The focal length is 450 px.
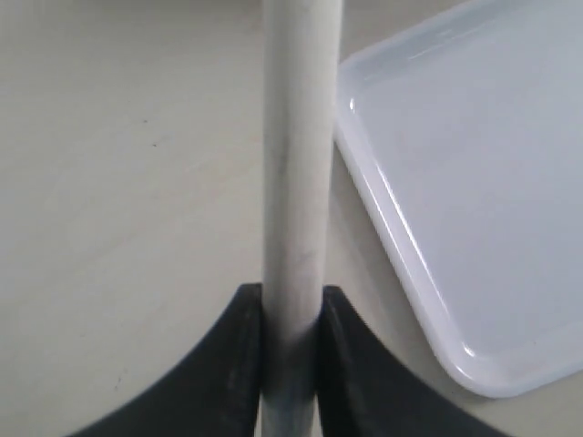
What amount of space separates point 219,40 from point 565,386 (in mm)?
275

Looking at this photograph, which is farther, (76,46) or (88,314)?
(76,46)

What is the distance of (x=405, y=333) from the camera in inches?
9.68

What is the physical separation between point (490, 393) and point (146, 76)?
0.268 metres

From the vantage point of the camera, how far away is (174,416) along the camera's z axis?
6.2 centimetres

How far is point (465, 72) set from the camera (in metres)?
0.261

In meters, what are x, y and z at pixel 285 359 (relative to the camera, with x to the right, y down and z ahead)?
(-0.001, 0.033, 0.092)

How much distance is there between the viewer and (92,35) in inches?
11.50

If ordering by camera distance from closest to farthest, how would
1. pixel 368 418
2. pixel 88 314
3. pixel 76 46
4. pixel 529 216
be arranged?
pixel 368 418 → pixel 529 216 → pixel 88 314 → pixel 76 46

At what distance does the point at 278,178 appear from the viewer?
3.06 inches

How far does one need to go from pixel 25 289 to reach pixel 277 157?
10.29 inches

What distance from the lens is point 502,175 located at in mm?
251

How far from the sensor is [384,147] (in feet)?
0.852

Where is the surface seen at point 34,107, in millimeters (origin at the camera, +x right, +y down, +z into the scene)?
(-164, -58, 290)

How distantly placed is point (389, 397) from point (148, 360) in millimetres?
223

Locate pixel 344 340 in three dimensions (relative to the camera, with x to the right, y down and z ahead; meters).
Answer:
(0.011, 0.028, 0.087)

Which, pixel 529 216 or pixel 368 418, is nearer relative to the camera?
pixel 368 418

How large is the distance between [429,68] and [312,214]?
0.213 m

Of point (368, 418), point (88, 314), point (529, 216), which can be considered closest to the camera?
point (368, 418)

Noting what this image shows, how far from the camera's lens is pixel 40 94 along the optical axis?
0.954 feet

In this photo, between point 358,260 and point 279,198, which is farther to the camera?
point 358,260

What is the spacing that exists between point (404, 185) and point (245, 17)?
14.3 cm

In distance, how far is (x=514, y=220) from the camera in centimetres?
24.7
